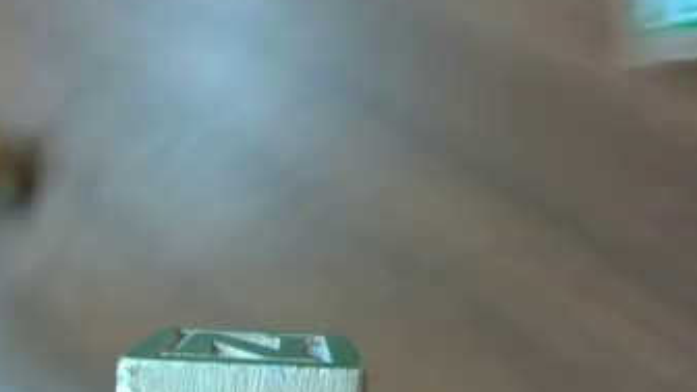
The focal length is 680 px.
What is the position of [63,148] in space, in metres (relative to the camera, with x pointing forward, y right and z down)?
(0.307, -0.137, -0.023)

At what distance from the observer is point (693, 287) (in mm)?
241

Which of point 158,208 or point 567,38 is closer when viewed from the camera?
point 567,38

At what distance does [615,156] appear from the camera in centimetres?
25.1

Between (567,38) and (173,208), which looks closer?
(567,38)

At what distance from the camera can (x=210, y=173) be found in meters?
0.287

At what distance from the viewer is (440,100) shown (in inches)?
10.55

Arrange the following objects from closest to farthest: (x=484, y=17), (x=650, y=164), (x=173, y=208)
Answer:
(x=650, y=164)
(x=484, y=17)
(x=173, y=208)

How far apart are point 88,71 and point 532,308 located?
0.222m

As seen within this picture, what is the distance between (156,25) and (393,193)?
0.136 metres

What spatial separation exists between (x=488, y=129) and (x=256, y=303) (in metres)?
0.114

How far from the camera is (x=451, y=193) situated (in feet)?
0.862

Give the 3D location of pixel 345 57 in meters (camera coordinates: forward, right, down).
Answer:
(0.280, -0.002, -0.057)

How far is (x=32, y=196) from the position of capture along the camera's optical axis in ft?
1.010

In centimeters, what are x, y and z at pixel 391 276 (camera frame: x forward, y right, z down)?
(26.4, 1.5, 3.1)

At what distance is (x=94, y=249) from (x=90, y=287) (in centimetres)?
1.7

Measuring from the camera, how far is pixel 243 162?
0.284 meters

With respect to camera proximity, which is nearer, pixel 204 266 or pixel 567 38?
pixel 567 38

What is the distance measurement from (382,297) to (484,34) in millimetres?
108

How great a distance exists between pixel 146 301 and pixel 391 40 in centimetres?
15.2

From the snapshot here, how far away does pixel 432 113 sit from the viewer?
0.268 metres

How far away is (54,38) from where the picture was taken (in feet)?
1.040

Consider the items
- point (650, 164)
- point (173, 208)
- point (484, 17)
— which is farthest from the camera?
point (173, 208)
